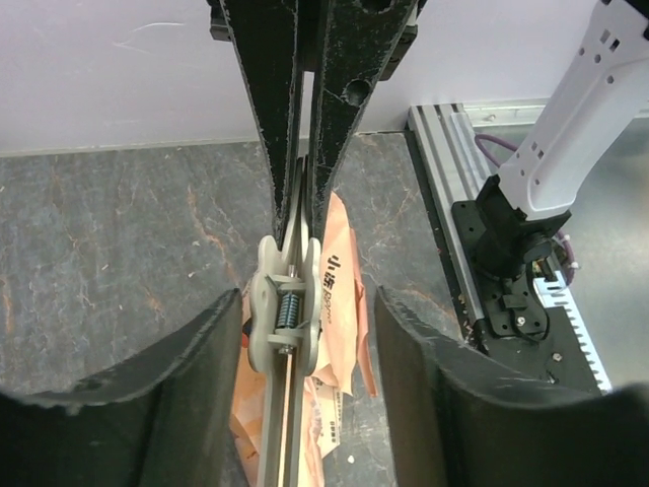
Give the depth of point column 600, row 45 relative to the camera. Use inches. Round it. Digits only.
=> 12
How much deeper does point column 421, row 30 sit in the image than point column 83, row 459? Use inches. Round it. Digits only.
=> 23
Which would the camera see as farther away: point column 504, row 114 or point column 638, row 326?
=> point column 504, row 114
